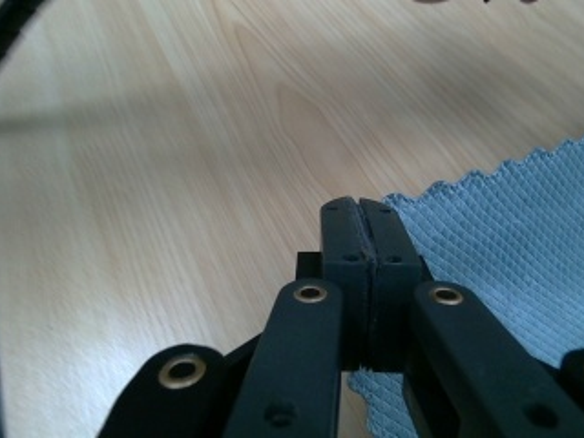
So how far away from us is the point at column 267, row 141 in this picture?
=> Approx. 19 cm
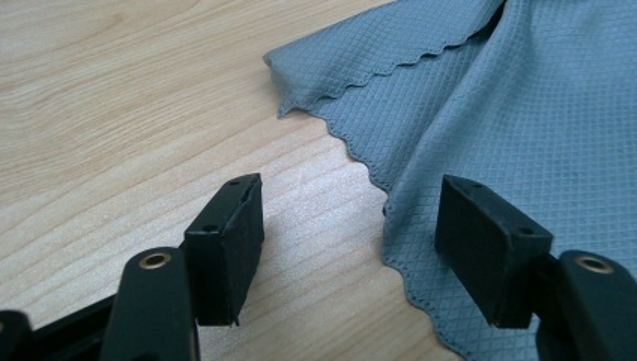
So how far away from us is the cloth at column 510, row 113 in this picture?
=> Approx. 12 cm
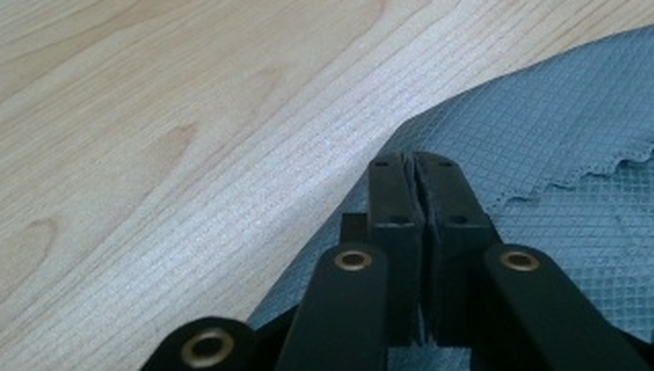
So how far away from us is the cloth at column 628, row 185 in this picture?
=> Approx. 12 cm
